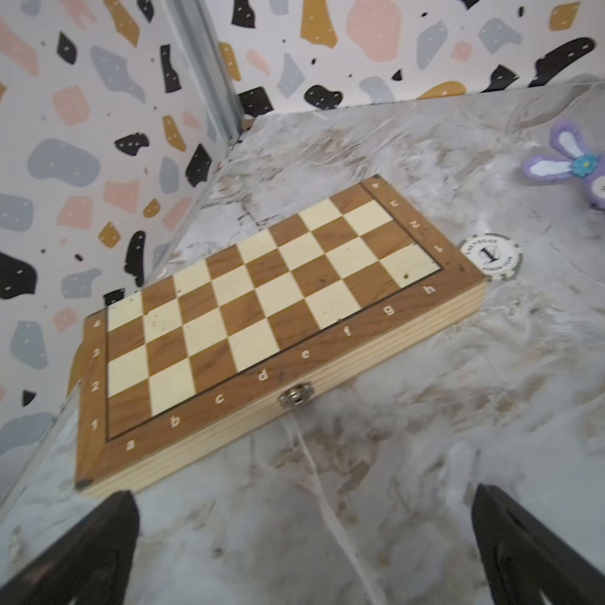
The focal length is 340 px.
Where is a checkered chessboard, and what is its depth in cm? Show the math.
Position in the image: (241, 305)
Edges: (107, 374), (399, 224)
Span in the image = sqrt((399 - 107)^2 + (374 - 224)^2) = 328 px
True span ≈ 20.7 cm
Distance = focal length * true span / span in the image = 340 * 20.7 / 328 = 21.5 cm
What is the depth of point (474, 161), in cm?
29.9
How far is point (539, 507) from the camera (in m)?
0.150
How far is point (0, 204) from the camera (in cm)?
27.1
